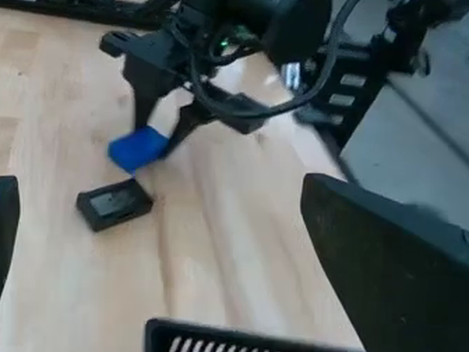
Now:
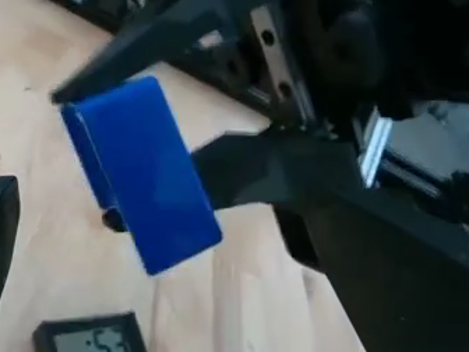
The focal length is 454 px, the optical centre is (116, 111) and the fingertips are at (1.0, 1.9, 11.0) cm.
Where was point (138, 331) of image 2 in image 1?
[141, 188]
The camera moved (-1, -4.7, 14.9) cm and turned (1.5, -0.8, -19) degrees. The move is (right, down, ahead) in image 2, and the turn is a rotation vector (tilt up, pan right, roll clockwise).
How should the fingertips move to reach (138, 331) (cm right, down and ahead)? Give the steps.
In image 1: (141, 188)
Lens distortion: small
With the camera's turn undone = (141, 188) rotated by (-1.5, 0.8, 19) degrees = (119, 205)
Parallax in y = 205 - 331 = -126 px
Pixels from centre = 205 - 111 = 94 px
Depth = (focal length * move down - pixels from centre * move ahead) / parallax = (454 * (-4.7) - 94 * 14.9) / (-126) = (-2133.8 - 1400.6) / (-126) = -3534.4 / (-126) = 28.1 cm
Right of the camera = (x - centre x) * depth / focal length = (138 - 116) * 28.1 / 454 = 1.4 cm
Down from the camera = (y - centre y) * depth / focal length = (331 - 111) * 28.1 / 454 = 13.6 cm
Offset = (right, down, depth) - fingertips = (1.4, 13.6, 28.1) - (1.0, 1.9, 11.0) = (0.4, 11.7, 17.1) cm
Between the fingers? no
